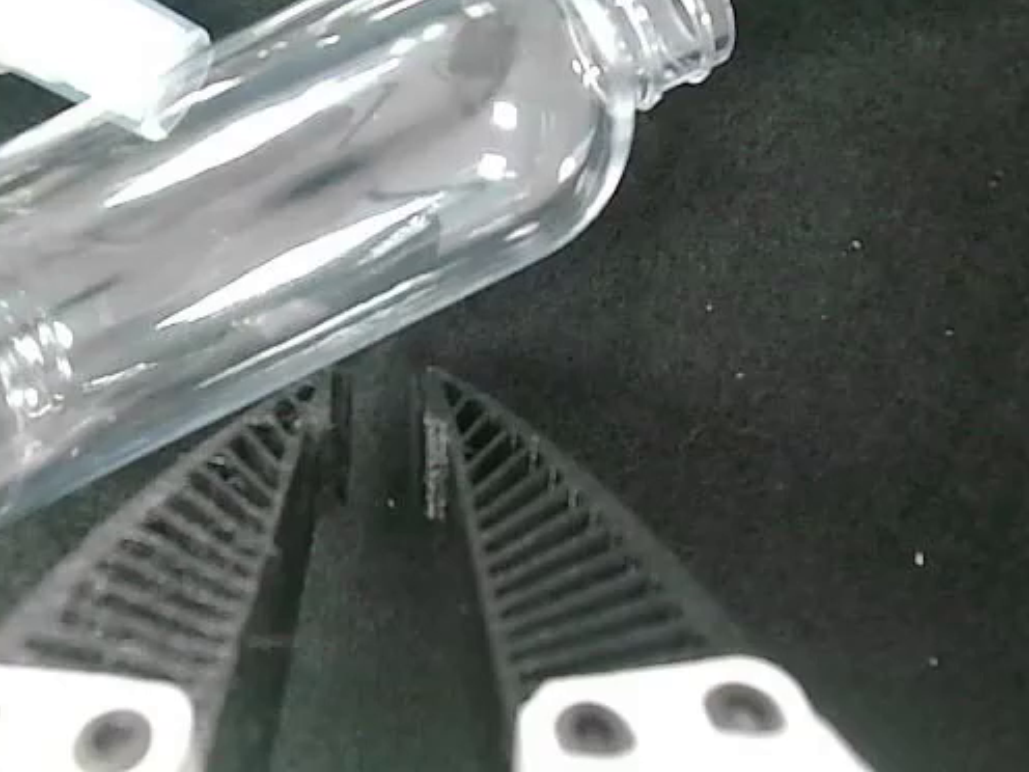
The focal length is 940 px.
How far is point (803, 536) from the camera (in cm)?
13.7
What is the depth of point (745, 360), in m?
0.139
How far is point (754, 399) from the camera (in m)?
0.139
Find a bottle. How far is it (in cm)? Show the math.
Pixel: (92, 289)
Endpoints: (200, 55), (347, 355)
Size in pixels = sqrt((347 - 200)^2 + (355 - 55)^2) = 334 px
Actual size: about 4.6 cm
Distance = focal length * actual size / size in pixels = 940 * 4.6 / 334 = 12.9 cm
